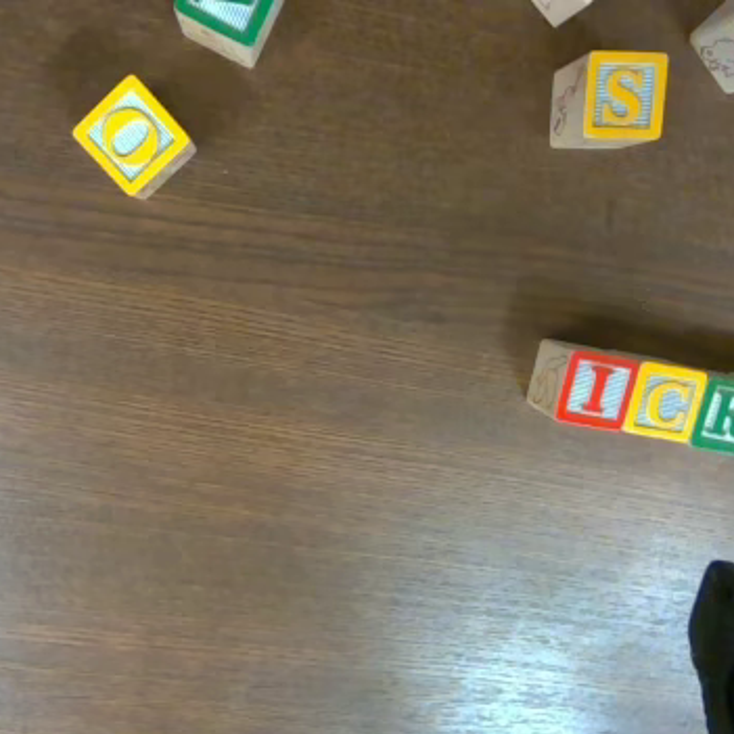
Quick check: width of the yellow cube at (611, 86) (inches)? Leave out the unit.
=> 1.6
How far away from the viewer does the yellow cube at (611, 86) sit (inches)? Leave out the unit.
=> 9.9
